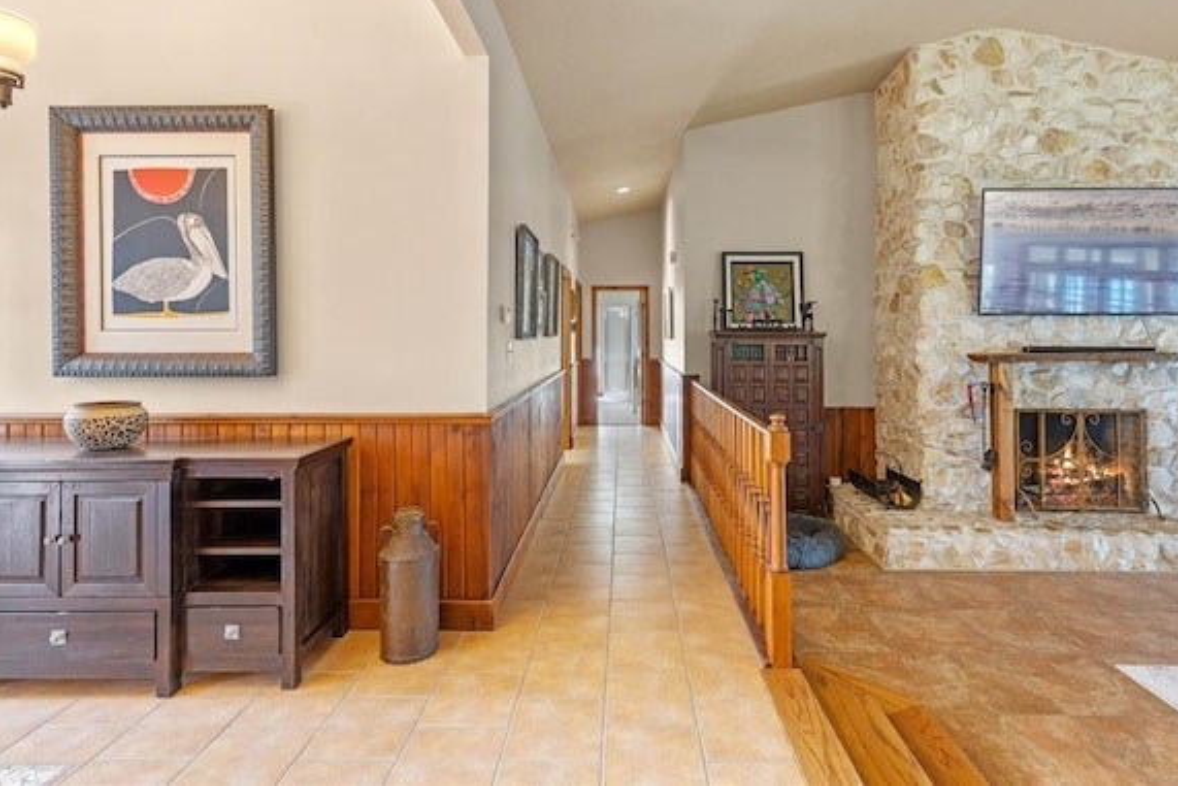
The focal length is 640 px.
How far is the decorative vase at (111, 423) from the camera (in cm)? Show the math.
Edges: (62, 427), (148, 423)
True size ≈ 32.2 cm
Apparent size = √((148 - 62)² + (427 - 423)²) = 86 px
Depth = focal length · true size / apparent size = 640 · 32.2 / 86 = 239.6 cm
